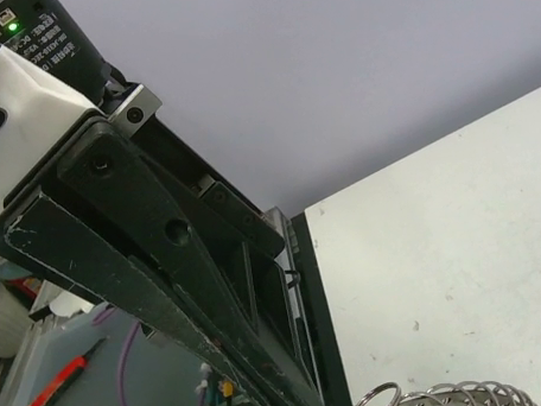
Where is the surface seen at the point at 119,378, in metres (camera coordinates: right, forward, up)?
(-0.194, 0.599, -0.225)

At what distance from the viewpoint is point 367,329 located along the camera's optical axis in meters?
0.504

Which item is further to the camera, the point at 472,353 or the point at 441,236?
the point at 441,236

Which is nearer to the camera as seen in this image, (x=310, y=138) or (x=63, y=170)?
(x=63, y=170)

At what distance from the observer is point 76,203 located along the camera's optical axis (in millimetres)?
152

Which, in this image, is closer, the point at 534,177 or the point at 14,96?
the point at 14,96

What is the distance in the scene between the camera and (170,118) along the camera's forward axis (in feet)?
2.256

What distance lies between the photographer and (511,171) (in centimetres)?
52.6

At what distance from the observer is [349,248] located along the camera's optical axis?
0.597m

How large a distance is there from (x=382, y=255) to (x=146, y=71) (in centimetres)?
39.0

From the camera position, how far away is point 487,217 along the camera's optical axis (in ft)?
1.662

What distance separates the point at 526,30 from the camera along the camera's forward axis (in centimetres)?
62.2

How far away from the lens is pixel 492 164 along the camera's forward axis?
0.549 metres

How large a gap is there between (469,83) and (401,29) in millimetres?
135

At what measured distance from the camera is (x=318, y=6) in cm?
58.2

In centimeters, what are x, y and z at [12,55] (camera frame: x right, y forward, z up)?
(-8.3, 15.5, 4.8)

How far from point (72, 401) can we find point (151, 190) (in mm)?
587

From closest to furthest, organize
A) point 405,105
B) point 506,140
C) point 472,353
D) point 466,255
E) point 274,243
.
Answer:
point 274,243, point 472,353, point 466,255, point 506,140, point 405,105

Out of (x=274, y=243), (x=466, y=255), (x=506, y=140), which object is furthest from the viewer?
(x=506, y=140)

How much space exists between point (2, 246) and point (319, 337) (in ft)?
1.413

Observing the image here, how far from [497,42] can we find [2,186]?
0.656 m

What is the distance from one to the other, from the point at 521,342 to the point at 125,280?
383mm

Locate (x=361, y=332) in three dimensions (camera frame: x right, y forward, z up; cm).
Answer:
(10.0, 50.6, -14.3)
